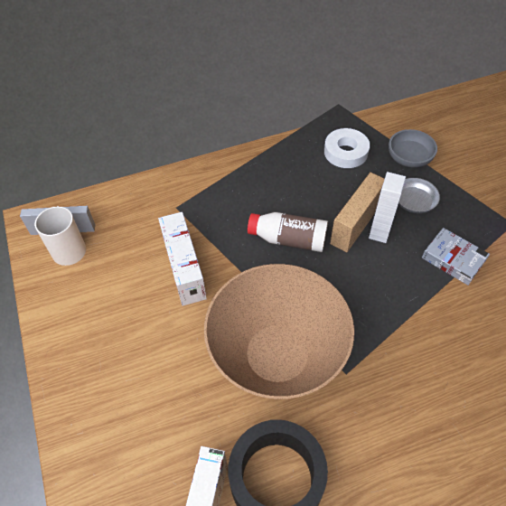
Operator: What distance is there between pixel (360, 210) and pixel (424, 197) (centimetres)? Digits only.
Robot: 14.2
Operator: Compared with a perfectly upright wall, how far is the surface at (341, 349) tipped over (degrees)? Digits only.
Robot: 29
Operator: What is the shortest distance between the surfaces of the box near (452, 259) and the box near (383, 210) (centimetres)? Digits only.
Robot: 5.4
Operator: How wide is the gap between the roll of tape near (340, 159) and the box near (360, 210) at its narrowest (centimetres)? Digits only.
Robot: 6.4
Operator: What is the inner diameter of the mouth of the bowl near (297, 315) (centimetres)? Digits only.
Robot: 16.8
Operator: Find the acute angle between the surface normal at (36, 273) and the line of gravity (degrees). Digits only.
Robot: 0
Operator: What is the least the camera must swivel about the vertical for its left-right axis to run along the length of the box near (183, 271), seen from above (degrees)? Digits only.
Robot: 73
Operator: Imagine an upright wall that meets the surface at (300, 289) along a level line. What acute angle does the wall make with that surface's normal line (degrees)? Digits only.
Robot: 59
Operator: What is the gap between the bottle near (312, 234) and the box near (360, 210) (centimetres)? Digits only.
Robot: 0.9
